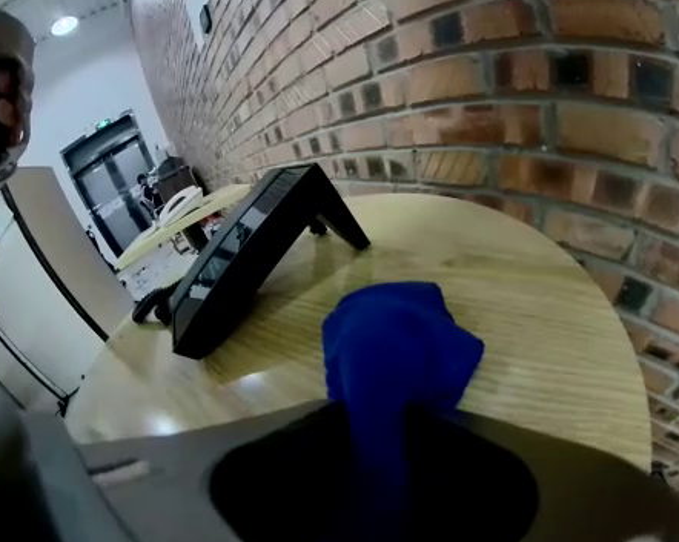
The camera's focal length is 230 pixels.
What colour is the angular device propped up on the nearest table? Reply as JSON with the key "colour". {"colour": "black"}
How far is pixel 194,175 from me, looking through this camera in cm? Depth: 252.1 cm.
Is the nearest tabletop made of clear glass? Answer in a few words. No, it has a wood-grain surface
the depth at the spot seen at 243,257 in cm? Close to 17.9 cm.
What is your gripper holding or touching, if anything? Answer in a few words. A blue cloth
